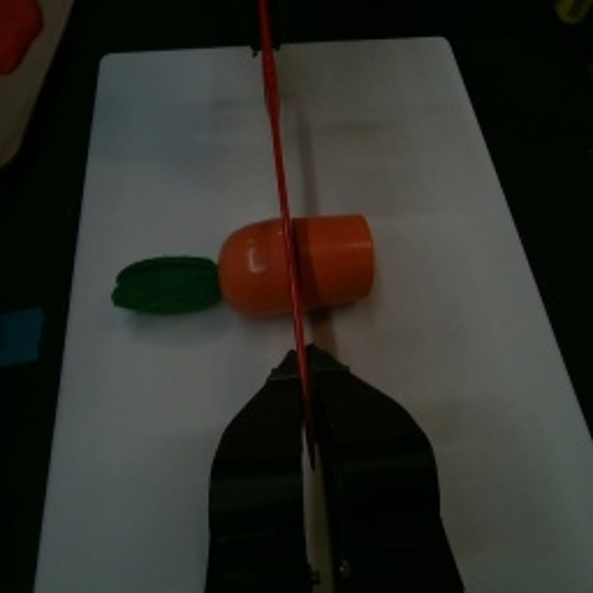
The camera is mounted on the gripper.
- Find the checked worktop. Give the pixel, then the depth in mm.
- I don't see the checked worktop anywhere in the frame.
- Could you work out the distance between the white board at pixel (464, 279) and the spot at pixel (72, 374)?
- Somewhere around 237 millimetres.
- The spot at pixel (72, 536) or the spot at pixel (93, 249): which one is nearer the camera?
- That would be the spot at pixel (72, 536).
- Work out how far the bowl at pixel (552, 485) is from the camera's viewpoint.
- I can't spot any bowl.
